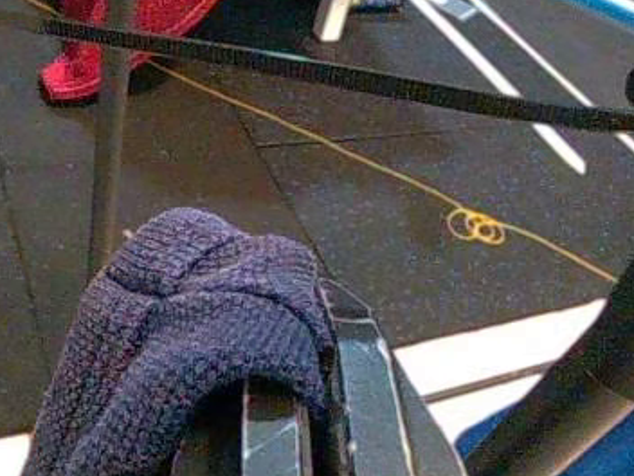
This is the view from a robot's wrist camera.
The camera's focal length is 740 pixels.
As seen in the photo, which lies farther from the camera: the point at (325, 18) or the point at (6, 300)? point at (325, 18)
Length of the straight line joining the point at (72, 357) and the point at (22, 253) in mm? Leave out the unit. 1046
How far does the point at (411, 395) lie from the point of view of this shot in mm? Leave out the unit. 79
